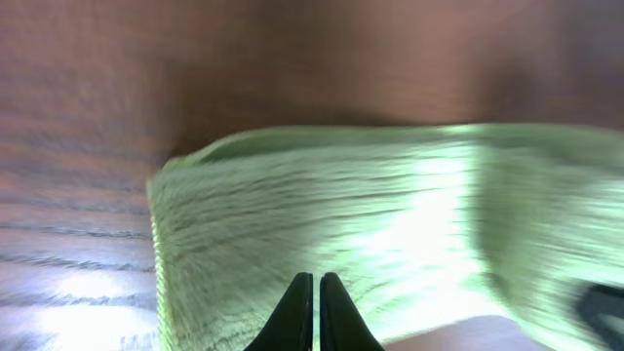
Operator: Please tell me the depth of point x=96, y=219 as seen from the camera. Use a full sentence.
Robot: Seen from the camera, point x=96, y=219 lies at a depth of 0.129 m.
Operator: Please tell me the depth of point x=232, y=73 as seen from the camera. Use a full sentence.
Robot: Seen from the camera, point x=232, y=73 lies at a depth of 0.144 m.
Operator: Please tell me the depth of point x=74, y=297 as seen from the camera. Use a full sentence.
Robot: Seen from the camera, point x=74, y=297 lies at a depth of 0.128 m.
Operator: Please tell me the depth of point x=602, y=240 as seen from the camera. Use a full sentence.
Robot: Seen from the camera, point x=602, y=240 lies at a depth of 0.119 m.
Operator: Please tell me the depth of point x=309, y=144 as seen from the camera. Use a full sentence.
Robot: Seen from the camera, point x=309, y=144 lies at a depth of 0.157 m.
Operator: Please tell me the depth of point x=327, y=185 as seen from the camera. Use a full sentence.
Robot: Seen from the camera, point x=327, y=185 lies at a depth of 0.158 m.
